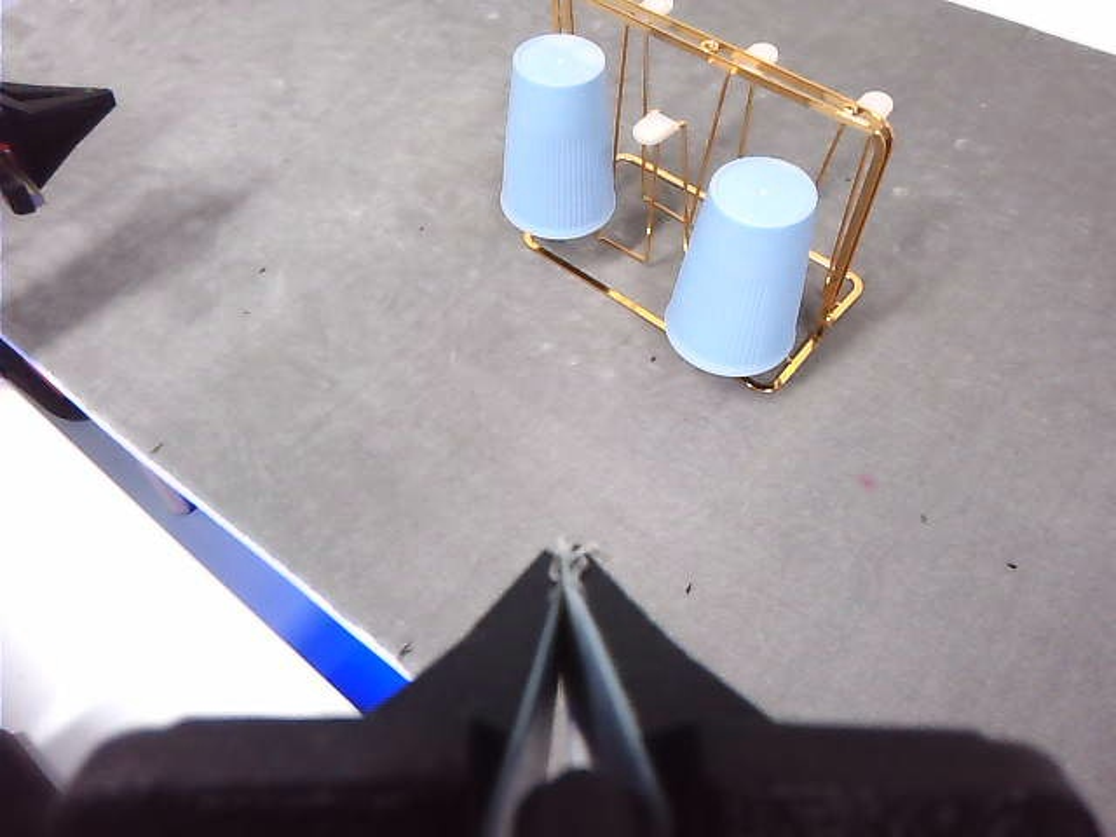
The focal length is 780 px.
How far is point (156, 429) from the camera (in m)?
0.509
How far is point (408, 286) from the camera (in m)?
0.571
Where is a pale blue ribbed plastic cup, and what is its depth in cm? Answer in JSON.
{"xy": [734, 306], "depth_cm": 43.6}
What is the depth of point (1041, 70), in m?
0.685
